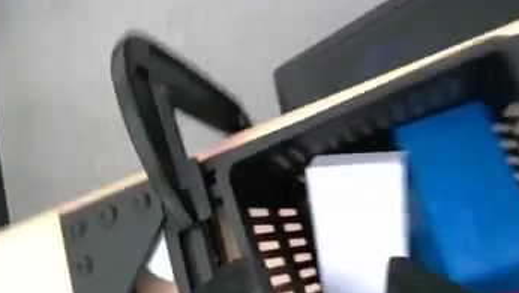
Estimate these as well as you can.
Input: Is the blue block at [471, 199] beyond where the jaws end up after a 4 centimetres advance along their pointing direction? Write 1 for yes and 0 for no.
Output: 1
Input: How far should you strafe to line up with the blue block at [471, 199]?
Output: Right: 5.8 centimetres
